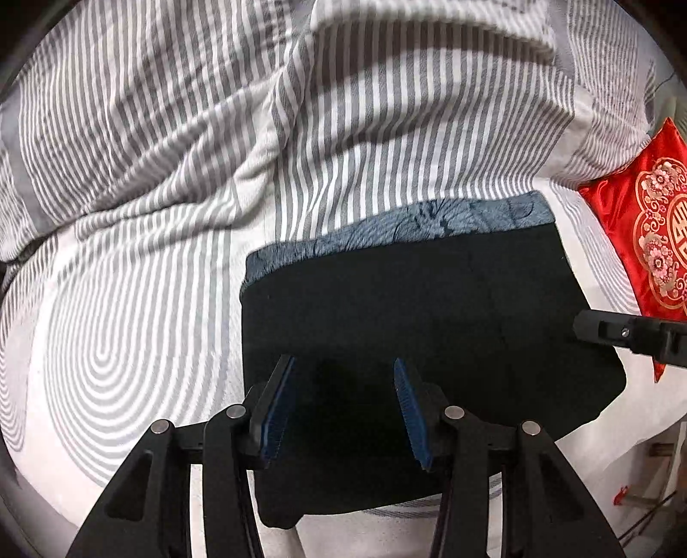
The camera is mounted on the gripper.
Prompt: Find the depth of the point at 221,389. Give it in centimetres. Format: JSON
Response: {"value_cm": 19.9}

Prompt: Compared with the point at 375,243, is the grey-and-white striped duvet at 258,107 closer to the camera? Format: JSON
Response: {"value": false}

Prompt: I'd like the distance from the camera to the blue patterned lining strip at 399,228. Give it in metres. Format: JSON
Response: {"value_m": 0.175}

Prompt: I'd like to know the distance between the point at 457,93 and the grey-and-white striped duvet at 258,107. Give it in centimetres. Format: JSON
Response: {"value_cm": 20.0}

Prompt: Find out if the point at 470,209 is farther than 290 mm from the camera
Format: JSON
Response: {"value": false}

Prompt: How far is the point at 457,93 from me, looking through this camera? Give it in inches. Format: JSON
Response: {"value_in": 7.5}

